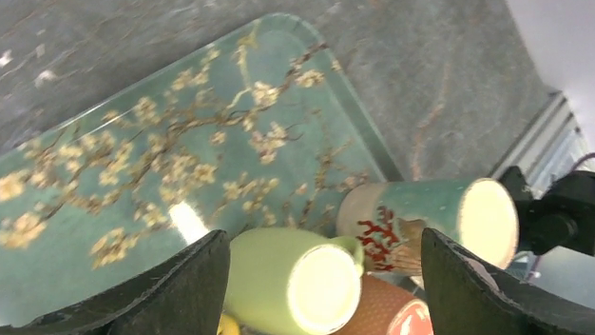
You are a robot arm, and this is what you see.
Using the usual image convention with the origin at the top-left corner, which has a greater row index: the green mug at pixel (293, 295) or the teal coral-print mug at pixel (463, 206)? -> the green mug
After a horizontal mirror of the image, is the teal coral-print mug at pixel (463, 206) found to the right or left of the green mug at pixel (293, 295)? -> left
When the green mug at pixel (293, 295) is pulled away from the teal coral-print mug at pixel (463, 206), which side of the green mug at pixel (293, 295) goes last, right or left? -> right
